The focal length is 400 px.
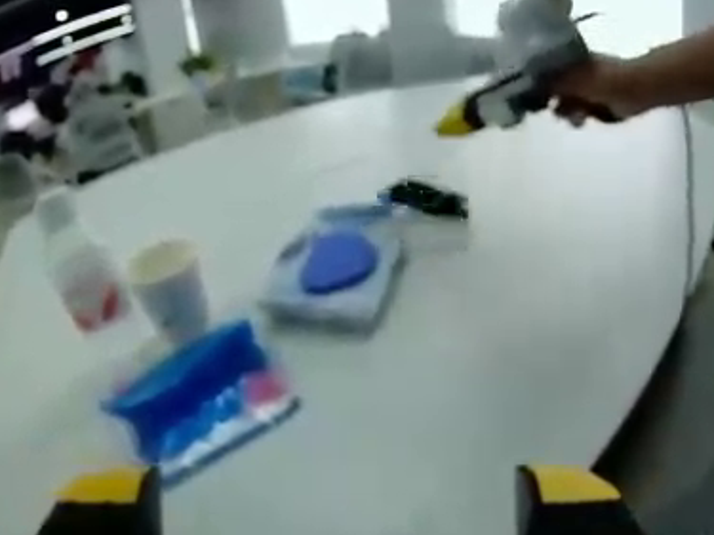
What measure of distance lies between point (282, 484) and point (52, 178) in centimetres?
241.6

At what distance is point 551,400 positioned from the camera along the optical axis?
25.6 cm

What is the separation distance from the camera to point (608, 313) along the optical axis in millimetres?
323

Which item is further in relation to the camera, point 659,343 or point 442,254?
point 442,254

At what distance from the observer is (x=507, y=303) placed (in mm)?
350

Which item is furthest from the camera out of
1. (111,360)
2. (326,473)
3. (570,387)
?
(111,360)

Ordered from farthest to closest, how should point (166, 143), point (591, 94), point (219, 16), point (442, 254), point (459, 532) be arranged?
point (219, 16) → point (166, 143) → point (442, 254) → point (591, 94) → point (459, 532)

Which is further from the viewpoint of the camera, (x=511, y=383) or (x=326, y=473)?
(x=511, y=383)

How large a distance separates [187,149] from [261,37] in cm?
425.6

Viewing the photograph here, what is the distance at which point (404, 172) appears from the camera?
0.645m

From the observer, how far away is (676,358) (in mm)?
276

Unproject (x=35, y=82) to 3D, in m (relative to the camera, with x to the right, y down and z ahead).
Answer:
(-2.315, -1.446, 2.041)

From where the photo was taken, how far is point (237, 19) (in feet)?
14.745

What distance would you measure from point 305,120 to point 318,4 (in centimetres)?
338.0

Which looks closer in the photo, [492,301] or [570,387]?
[570,387]

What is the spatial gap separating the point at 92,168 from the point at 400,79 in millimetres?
2385

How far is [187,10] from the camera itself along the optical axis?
14.789 feet

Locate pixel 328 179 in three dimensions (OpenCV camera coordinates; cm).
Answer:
(-4.5, -14.3, 64.7)

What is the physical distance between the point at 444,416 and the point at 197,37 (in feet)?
20.652

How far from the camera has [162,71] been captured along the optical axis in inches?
178.85

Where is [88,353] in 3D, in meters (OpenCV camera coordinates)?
(-0.274, 0.083, 0.341)

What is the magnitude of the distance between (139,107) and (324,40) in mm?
2072

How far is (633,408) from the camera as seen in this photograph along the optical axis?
0.235 m
